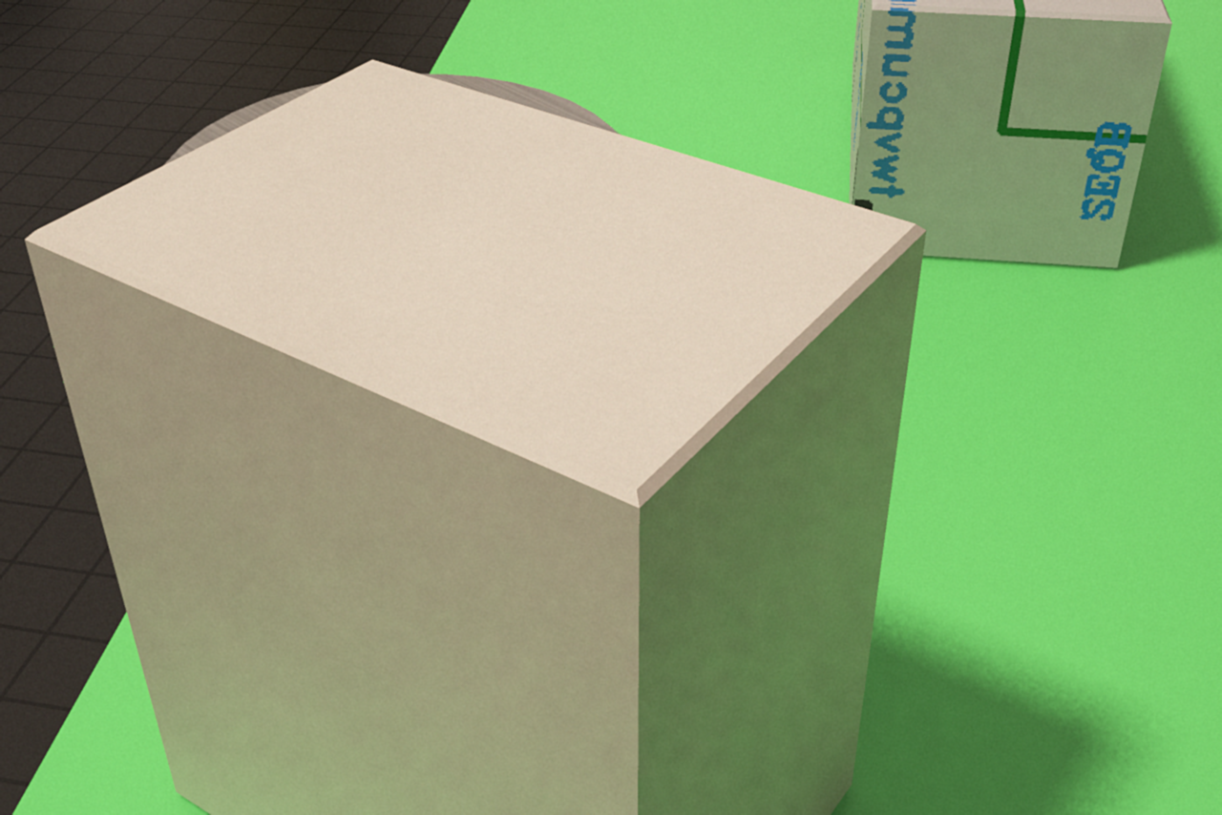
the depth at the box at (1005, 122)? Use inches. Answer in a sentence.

That's 10.7 inches.

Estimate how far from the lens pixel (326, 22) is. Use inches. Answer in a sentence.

Its depth is about 15.4 inches.

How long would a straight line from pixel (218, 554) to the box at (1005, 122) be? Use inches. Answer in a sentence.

That's roughly 7.0 inches.

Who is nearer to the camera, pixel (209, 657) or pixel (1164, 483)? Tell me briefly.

Closer: pixel (209, 657)

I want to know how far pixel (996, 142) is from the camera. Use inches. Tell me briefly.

Looks like 10.8 inches.

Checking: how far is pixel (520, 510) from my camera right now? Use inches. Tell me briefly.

Roughly 4.6 inches.

